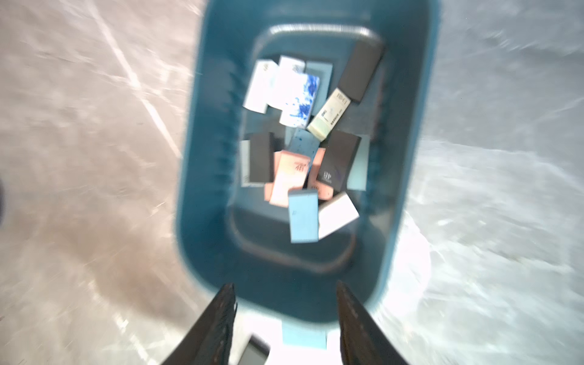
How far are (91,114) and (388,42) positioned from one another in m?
0.363

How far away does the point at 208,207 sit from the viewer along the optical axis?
0.646ft

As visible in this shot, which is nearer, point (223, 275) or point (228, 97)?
point (223, 275)

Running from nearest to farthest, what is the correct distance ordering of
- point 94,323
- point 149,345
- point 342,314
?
1. point 342,314
2. point 149,345
3. point 94,323

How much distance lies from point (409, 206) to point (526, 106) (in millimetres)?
113

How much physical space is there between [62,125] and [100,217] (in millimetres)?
136

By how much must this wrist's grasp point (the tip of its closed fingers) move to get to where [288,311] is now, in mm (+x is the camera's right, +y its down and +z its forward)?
(2, 42, 58)

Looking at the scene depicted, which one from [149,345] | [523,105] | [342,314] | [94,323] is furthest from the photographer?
[94,323]

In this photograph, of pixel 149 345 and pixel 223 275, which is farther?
pixel 149 345

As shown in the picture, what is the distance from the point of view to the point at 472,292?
176 mm

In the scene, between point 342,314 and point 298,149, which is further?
point 298,149

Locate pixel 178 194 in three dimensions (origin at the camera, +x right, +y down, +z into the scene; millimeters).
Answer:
(-86, 12, 165)

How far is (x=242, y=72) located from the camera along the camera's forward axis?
20.6 cm

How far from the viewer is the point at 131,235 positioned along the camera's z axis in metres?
0.263

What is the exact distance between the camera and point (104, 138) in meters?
0.269

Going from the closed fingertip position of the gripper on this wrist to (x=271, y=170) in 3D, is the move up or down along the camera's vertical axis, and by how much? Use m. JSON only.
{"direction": "up", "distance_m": 0.057}

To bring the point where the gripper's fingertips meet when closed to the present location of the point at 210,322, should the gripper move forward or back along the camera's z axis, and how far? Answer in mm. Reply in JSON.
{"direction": "back", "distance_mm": 25}

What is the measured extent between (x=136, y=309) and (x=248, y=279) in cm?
19.8

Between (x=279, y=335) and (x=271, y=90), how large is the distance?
0.780ft

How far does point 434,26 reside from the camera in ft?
0.391

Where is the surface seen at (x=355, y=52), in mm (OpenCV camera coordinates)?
(61, -103, 180)

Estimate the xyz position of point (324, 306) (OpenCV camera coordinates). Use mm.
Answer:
(30, 92, 157)

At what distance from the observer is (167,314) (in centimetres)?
25.4

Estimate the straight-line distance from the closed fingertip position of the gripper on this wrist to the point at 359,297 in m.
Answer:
0.078

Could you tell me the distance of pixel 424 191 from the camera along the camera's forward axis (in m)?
0.182

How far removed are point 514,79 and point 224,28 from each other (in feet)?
0.788

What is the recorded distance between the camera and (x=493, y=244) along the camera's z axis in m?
0.171
